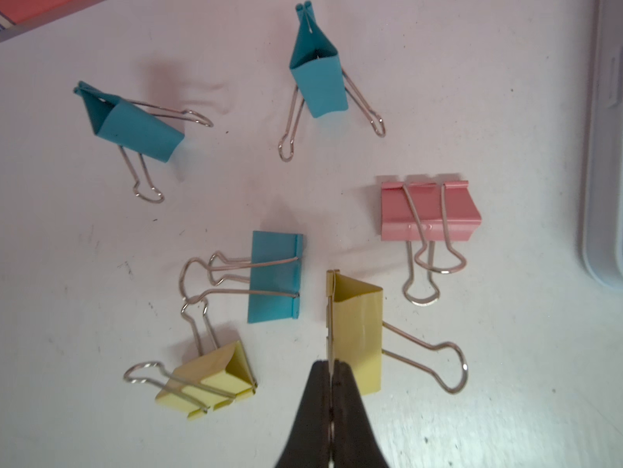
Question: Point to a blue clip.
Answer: (277, 277)

